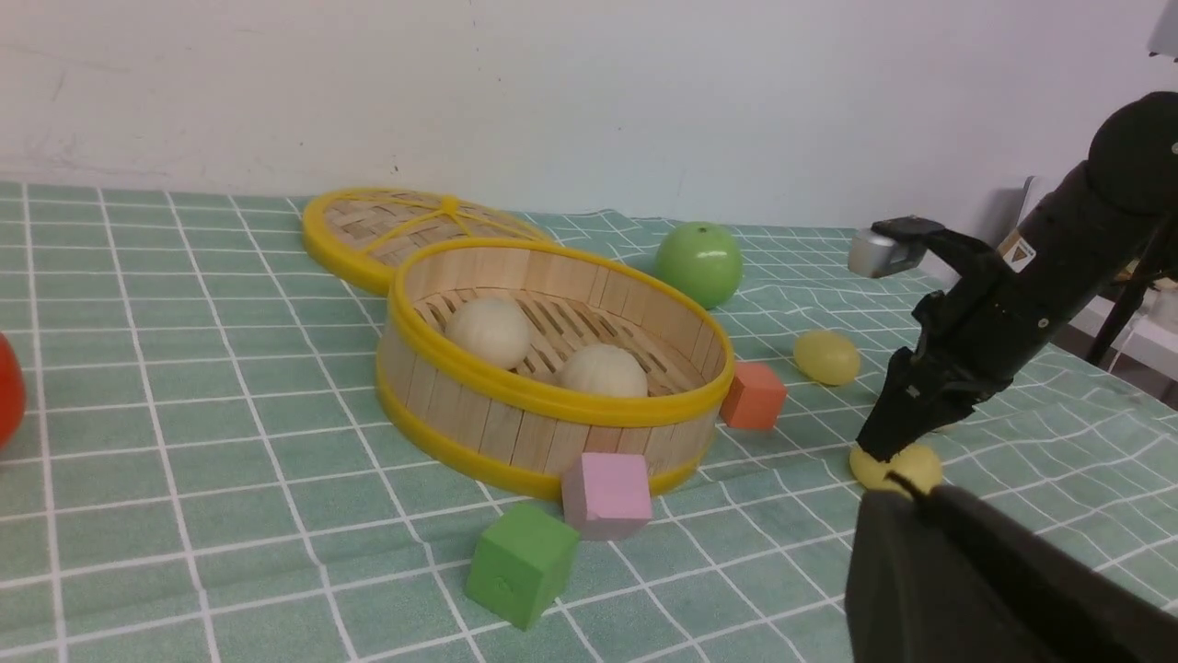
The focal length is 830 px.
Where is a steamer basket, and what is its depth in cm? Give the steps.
Position in the image: (492, 420)
Edge pixels: (385, 326), (715, 417)
Apparent size = √((715 - 385)² + (417 - 326)²) = 342 px
Actual size ≈ 19.2 cm
Depth = focal length × actual size / apparent size = 830 × 19.2 / 342 = 46.6 cm
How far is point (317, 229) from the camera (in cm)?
62.6
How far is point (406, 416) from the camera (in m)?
0.45
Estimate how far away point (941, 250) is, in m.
0.47
